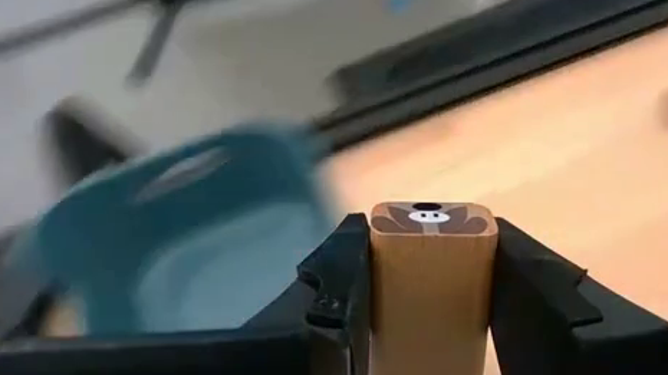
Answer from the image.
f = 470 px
Input: The tan wood block located at (424, 292) is it farther from camera than the surface at (226, 325)?
Output: no
Input: From where this photo was taken, how far away is the teal tray located at (188, 249)?
Output: around 28.8 centimeters
Input: How far is the surface at (183, 23) from where the picture was taken?
Output: around 146.8 centimeters
Input: Please determine how far apart the teal tray located at (188, 249) and the tan wood block located at (424, 292) are.
Output: around 22.4 centimeters
Input: How far does the surface at (142, 51) lie from the point of view of this shot?
Output: around 146.2 centimeters
Input: What's the distance to the surface at (467, 191) from the camera position?
Output: around 27.9 centimeters
